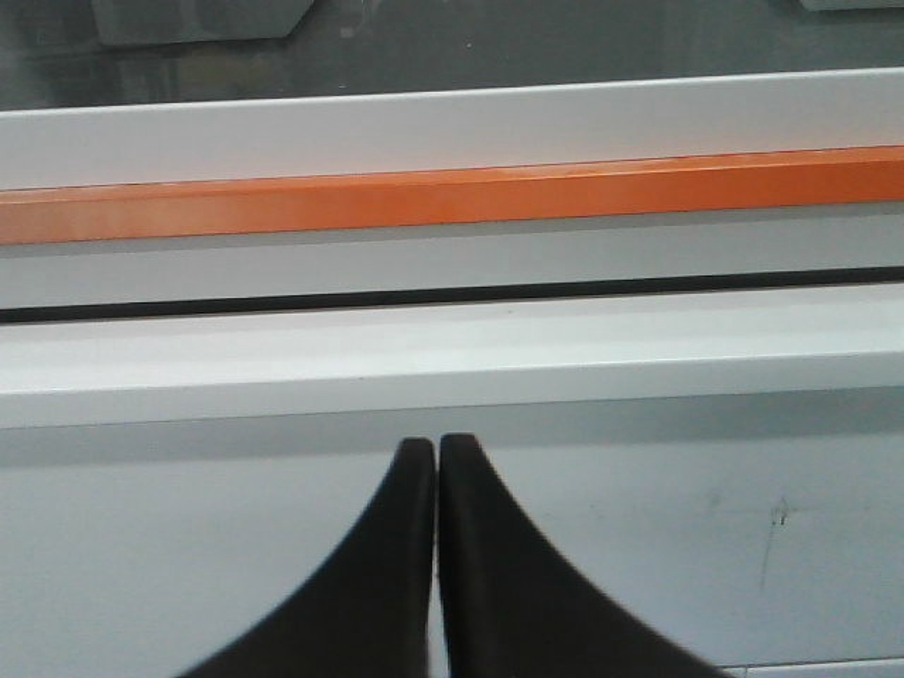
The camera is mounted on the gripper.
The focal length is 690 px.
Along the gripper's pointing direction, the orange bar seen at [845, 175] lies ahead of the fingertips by 22cm.
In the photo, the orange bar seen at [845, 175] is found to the right of the gripper.
